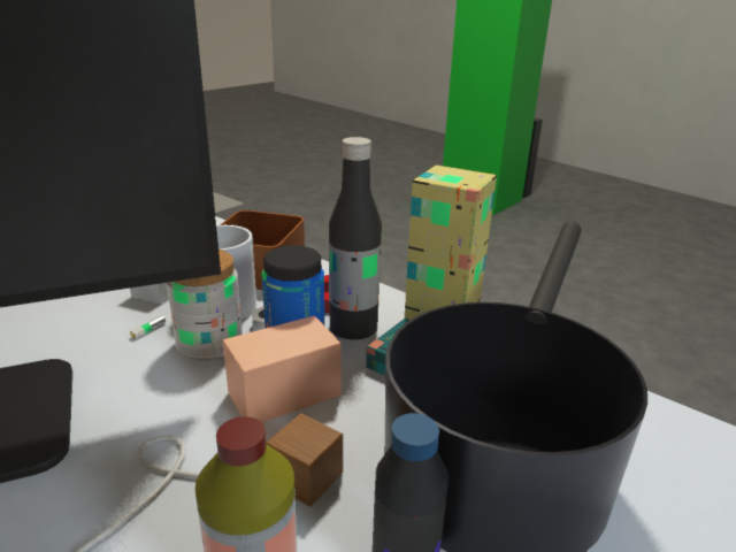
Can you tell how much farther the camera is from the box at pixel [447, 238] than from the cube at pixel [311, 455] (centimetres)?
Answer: About 16.9 cm
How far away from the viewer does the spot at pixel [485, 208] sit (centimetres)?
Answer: About 64.0 cm
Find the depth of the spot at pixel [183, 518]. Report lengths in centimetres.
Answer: About 46.2 cm
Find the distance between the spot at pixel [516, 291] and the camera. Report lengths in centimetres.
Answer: About 209.8 cm
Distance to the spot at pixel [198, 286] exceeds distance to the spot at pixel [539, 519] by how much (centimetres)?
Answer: About 20.8 cm
